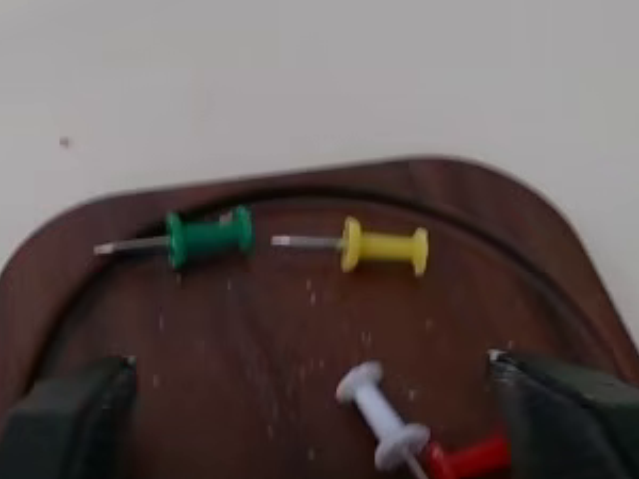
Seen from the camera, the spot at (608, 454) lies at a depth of 3.0 inches.
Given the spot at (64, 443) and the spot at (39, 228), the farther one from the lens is the spot at (39, 228).
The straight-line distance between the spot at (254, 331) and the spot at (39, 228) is 1.7 inches.
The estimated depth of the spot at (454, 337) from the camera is 5.5 inches.
